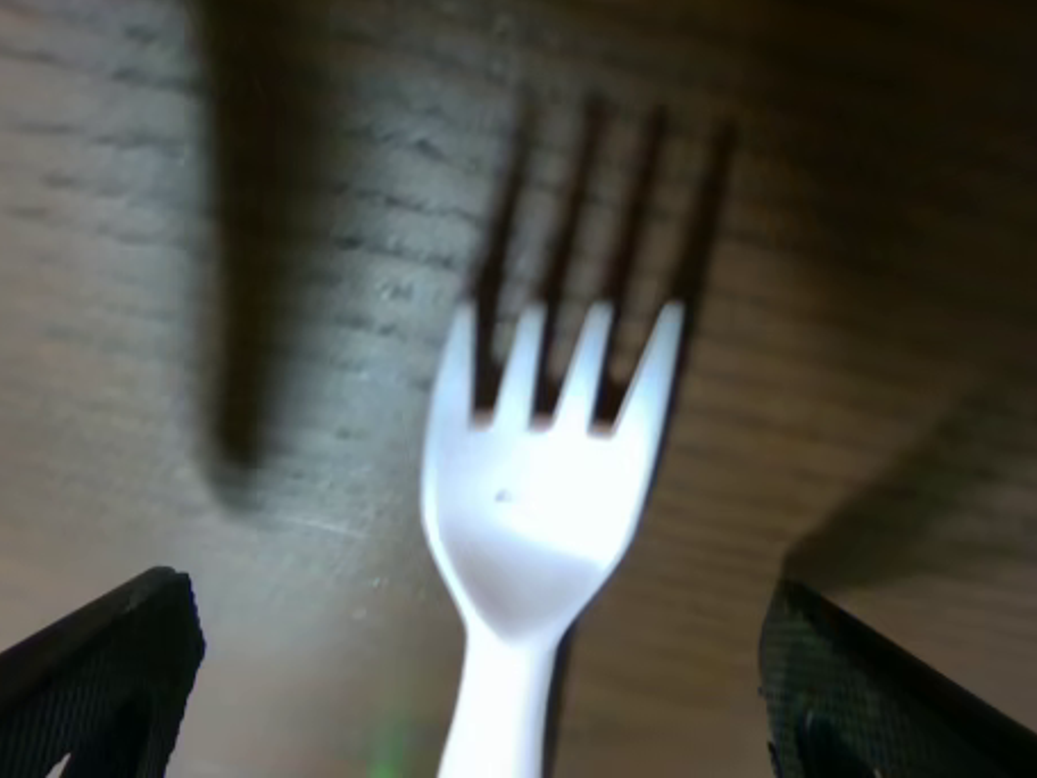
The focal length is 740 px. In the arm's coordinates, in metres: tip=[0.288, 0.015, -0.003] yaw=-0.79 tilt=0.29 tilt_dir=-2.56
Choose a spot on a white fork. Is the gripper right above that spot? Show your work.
White fork: pixel (533, 490)
Going straight down, the gripper lands at: (469, 604)
Error right in the image ≈ 0.007 m
Error up in the image ≈ 0.020 m
Image right, in the arm's axes = (cos(yaw), sin(yaw)) = (cos(-0.79), sin(-0.79)) = (0.704, -0.710)
Image up, in the arm's axes = (-sin(yaw), cos(yaw)) = (0.710, 0.704)
Move = error right × image right + error up × image up = 0.007 × (0.704, -0.710) + 0.020 × (0.710, 0.704) = (0.019, 0.009) m
Target = tip + move = (0.288, 0.015) + (0.019, 0.009) = (0.307, 0.024) m
Length of the move = √(0.019² + 0.009²) = 0.021 m
Lined up (within 0.02 m)? 0.021 ≥ 0.02, so no
